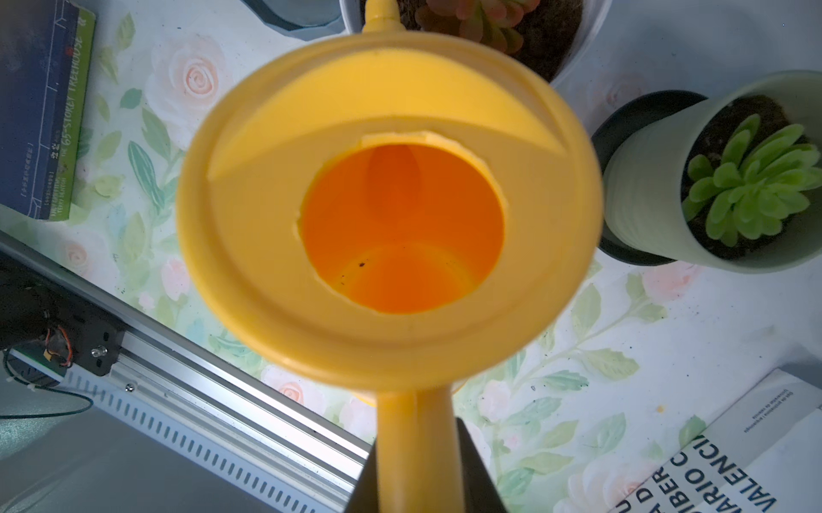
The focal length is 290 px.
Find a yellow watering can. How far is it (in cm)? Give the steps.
Pixel: (375, 131)
Endpoints: (274, 361), (571, 112)
Size in the image = sqrt((571 - 274)**2 + (361 - 112)**2) = 388 px
Actual size ~ 7.9 cm
Depth = focal length * actual size / size in the image = 290 * 7.9 / 388 = 5.9 cm
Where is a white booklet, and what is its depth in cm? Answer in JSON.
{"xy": [749, 467], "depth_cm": 24.8}
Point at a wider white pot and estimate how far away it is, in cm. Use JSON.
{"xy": [646, 166], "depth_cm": 19.1}
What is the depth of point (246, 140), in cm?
6.1
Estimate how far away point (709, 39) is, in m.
0.231
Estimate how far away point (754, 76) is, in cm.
23.2
